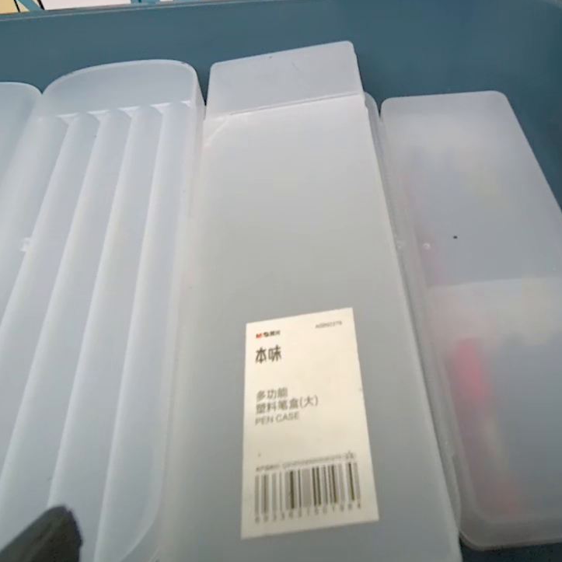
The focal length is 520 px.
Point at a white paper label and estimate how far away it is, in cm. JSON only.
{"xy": [308, 462], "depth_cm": 13.2}
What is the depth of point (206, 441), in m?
0.140
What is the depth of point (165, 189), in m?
0.208
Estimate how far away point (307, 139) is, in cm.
21.5
